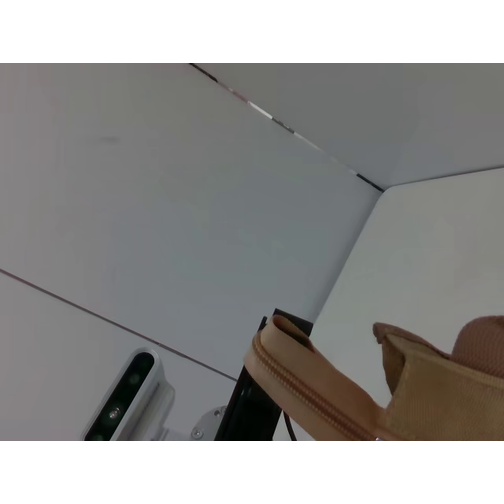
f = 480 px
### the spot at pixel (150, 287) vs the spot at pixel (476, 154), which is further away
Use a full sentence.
Of the spot at pixel (150, 287) and the spot at pixel (476, 154), the one with the larger depth is the spot at pixel (150, 287).

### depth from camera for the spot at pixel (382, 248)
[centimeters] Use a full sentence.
From where the picture was taken, the spot at pixel (382, 248) is about 72.3 centimetres away.

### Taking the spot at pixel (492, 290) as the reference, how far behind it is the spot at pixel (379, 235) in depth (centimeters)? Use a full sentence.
Behind the spot at pixel (492, 290), at a greater camera distance, sits the spot at pixel (379, 235), by 26.3 centimetres.

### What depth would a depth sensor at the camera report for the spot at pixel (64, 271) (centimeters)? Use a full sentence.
The spot at pixel (64, 271) appears at a camera distance of 68.8 centimetres.

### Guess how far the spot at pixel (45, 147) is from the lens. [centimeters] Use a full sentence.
The camera's distance to the spot at pixel (45, 147) comes out to 67.6 centimetres.

